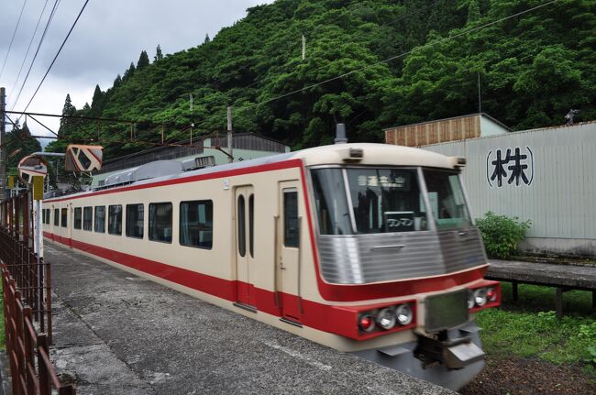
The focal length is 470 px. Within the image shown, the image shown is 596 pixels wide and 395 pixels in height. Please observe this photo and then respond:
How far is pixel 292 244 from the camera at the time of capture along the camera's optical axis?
201 inches

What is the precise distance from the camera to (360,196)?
465 cm

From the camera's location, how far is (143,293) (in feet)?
26.5

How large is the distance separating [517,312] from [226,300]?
17.3 ft

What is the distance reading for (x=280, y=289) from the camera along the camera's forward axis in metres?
5.32

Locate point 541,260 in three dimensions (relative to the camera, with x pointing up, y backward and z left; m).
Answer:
(-1.50, -11.26, -5.79)

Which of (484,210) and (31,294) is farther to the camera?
(484,210)

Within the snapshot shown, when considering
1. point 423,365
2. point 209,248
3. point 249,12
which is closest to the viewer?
point 423,365

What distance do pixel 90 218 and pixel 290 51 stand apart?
29260 mm

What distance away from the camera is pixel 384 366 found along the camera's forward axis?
14.5 feet

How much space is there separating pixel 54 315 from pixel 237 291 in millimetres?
2623

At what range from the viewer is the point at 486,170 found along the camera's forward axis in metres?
12.9

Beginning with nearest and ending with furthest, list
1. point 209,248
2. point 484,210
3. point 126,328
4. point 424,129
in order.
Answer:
point 126,328, point 209,248, point 484,210, point 424,129

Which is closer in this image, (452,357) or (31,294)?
(452,357)

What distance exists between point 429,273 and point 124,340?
343 centimetres

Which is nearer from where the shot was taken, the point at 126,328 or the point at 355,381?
the point at 355,381

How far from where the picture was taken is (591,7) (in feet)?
81.8

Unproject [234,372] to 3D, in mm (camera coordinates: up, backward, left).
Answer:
(-1559, -4215, 567)

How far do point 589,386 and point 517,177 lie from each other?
7.64 m

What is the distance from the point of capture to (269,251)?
548cm

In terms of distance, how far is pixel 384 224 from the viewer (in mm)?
4664

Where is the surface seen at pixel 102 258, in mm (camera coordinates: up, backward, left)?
(-1756, -13539, 5596)

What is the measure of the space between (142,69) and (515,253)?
219 ft
